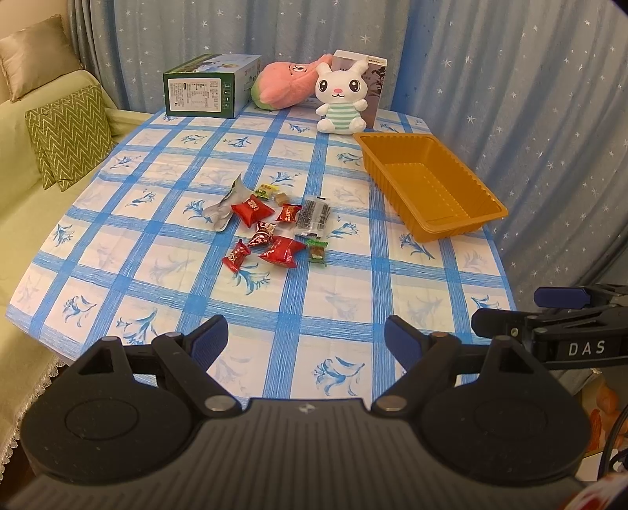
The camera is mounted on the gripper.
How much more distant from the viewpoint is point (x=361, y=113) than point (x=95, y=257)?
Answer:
33.3 cm
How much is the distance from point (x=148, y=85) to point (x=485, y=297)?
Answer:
153.6 cm
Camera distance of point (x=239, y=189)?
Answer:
46.5 cm
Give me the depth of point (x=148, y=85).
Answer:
111.0 cm
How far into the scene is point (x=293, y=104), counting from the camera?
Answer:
73.0 cm
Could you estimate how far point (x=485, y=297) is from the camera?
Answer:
39.2 cm
